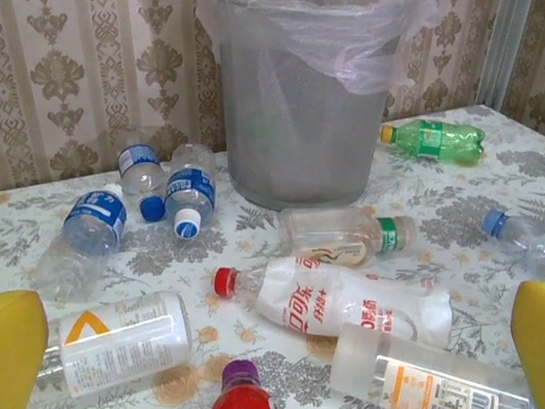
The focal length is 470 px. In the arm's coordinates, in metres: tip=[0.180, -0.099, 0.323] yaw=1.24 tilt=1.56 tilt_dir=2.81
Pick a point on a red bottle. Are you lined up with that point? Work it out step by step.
Red bottle: at (241, 402)
Where the gripper would land if lowered straight down: below the image
Gap right in the image ≈ -0.017 m
Gap up in the image ≈ 0.152 m
Image right, in the arm's axes = (cos(yaw), sin(yaw)) = (cos(1.24), sin(1.24)) = (0.325, 0.946)
Image up, in the arm's axes = (-sin(yaw), cos(yaw)) = (-0.946, 0.325)
Move = gap right × image right + gap up × image up = -0.017 × (0.325, 0.946) + 0.152 × (-0.946, 0.325) = (-0.149, 0.033) m
Target = tip + move = (0.180, -0.099) + (-0.149, 0.033) = (0.031, -0.066) m
Length of the move = √((-0.149)² + 0.033²) = 0.153 m
Lined up (within 0.02 m)? 0.153 ≥ 0.02, so no
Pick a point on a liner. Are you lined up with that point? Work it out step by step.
Liner: at (358, 43)
Where the gripper would land if lowered straight down: below the image
Gap right in the image ≈ 0.095 m
Gap up in the image ≈ 0.420 m
Image right, in the arm's axes = (cos(yaw), sin(yaw)) = (cos(1.24), sin(1.24)) = (0.325, 0.946)
Image up, in the arm's axes = (-sin(yaw), cos(yaw)) = (-0.946, 0.325)
Move = gap right × image right + gap up × image up = 0.095 × (0.325, 0.946) + 0.420 × (-0.946, 0.325) = (-0.366, 0.226) m
Target = tip + move = (0.180, -0.099) + (-0.366, 0.226) = (-0.186, 0.127) m
Length of the move = √((-0.366)² + 0.226²) = 0.430 m
Lined up (within 0.02 m)? 0.430 ≥ 0.02, so no
